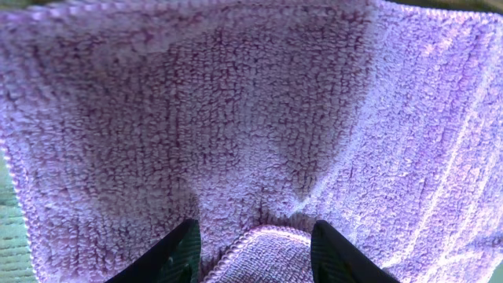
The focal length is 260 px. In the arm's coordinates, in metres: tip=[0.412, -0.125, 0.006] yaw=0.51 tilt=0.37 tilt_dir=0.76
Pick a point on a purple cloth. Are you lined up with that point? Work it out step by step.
Purple cloth: pixel (233, 113)
Going straight down, the gripper lands at: (238, 208)
Error right in the image ≈ -0.002 m
Error up in the image ≈ 0.042 m
Image right, in the arm's axes = (cos(yaw), sin(yaw)) = (cos(0.51), sin(0.51)) = (0.873, 0.488)
Image up, in the arm's axes = (-sin(yaw), cos(yaw)) = (-0.488, 0.873)
Move = error right × image right + error up × image up = -0.002 × (0.873, 0.488) + 0.042 × (-0.488, 0.873) = (-0.022, 0.036) m
Target = tip + move = (0.412, -0.125) + (-0.022, 0.036) = (0.390, -0.089) m
Length of the move = √((-0.022)² + 0.036²) = 0.042 m
Lined up (within 0.02 m)? 0.042 ≥ 0.02, so no
